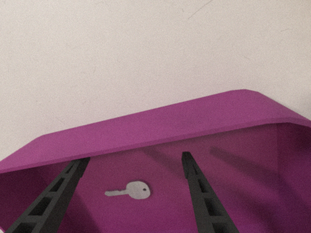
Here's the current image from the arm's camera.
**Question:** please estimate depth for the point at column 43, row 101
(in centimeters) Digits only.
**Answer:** 16.0

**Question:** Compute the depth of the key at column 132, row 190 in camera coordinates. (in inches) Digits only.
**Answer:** 7.2

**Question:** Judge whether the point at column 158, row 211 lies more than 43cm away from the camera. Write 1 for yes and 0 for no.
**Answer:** 0

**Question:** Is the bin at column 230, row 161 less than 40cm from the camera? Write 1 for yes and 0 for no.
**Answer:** 1

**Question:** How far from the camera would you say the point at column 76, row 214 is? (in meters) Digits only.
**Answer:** 0.218

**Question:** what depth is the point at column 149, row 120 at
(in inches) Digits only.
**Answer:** 4.9

